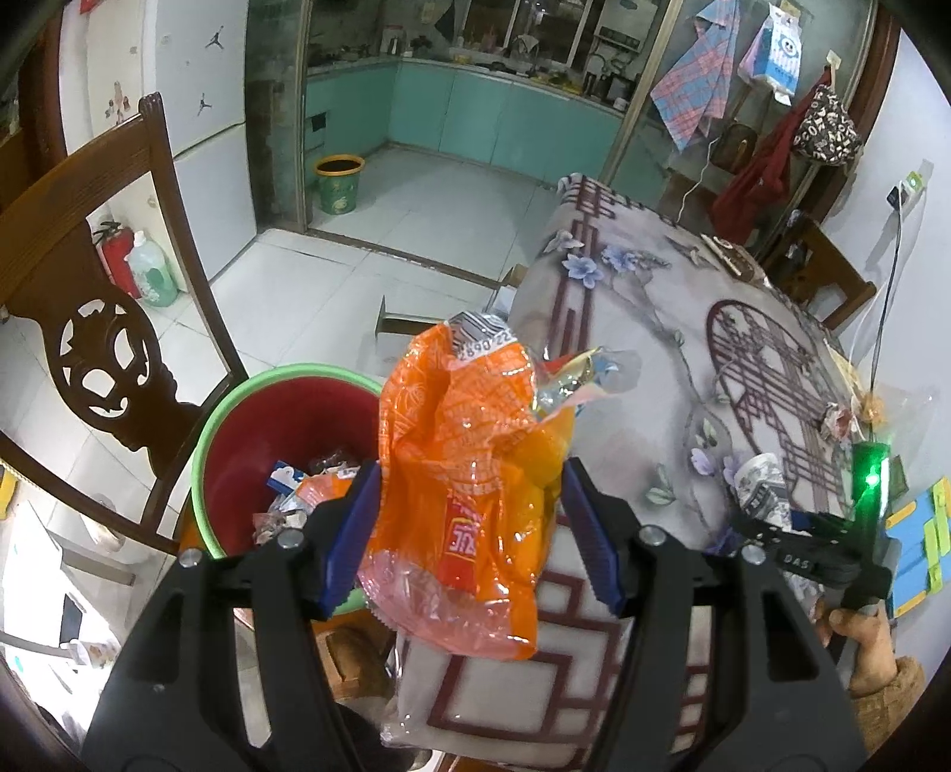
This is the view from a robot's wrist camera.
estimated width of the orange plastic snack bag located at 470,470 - 55 mm.
